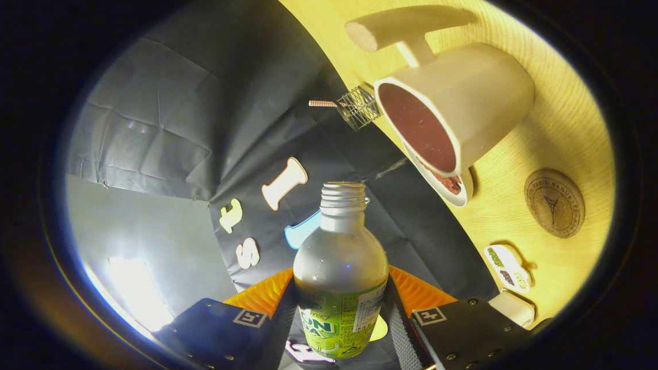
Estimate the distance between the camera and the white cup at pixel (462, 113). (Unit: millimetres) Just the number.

58

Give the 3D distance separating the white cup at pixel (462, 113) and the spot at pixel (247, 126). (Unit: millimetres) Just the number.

979

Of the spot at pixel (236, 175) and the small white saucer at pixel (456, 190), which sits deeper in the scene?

spot at pixel (236, 175)

